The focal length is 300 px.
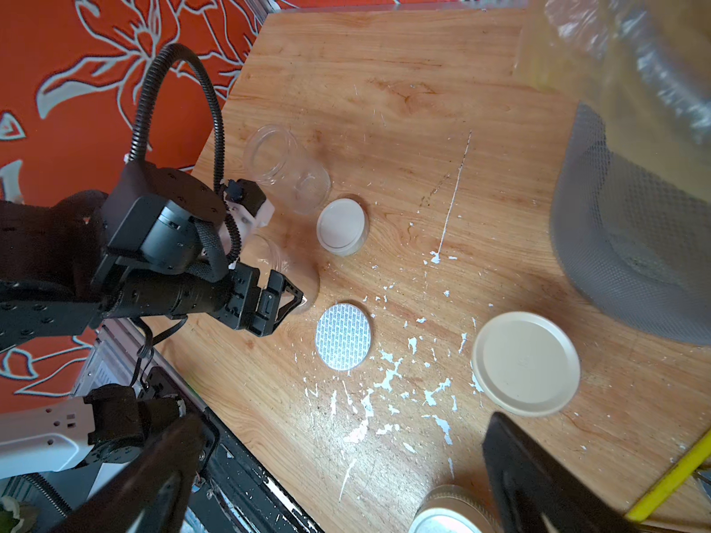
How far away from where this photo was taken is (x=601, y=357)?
0.31m

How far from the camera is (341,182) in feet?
1.59

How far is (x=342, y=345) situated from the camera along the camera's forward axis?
1.339 feet

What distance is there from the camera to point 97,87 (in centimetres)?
50.7

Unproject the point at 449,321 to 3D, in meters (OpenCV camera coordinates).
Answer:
(0.114, 0.063, 0.373)

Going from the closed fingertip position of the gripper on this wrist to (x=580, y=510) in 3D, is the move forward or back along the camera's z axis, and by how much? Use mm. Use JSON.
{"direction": "back", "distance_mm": 33}

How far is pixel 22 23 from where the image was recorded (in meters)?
0.41

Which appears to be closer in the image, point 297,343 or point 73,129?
point 297,343

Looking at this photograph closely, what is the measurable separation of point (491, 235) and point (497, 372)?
0.17 m

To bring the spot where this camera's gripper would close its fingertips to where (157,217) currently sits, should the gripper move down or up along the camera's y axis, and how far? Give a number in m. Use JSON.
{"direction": "up", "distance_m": 0.079}

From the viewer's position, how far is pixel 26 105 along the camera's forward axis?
444 mm

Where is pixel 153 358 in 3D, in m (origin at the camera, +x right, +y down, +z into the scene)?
(-0.385, 0.163, 0.556)

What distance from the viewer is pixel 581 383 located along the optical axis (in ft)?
1.03

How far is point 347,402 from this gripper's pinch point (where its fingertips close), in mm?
324

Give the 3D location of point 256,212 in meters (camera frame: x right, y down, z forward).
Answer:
(-0.100, -0.051, 0.294)

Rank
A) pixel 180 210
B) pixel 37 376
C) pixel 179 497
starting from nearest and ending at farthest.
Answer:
pixel 179 497
pixel 180 210
pixel 37 376

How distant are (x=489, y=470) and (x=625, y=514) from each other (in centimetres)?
30.6

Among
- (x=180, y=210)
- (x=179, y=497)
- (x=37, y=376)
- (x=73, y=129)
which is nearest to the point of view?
(x=179, y=497)

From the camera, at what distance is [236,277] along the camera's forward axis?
31.1cm

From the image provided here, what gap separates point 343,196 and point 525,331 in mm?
310

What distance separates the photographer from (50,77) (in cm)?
45.6

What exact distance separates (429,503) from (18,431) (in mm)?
448

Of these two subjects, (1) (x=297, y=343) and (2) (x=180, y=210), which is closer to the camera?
(2) (x=180, y=210)

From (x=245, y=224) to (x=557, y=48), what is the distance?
0.25m

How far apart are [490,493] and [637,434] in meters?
0.14

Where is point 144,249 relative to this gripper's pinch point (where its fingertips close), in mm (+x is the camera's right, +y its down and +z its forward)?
(-143, -60, 104)

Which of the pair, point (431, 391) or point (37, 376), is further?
point (37, 376)
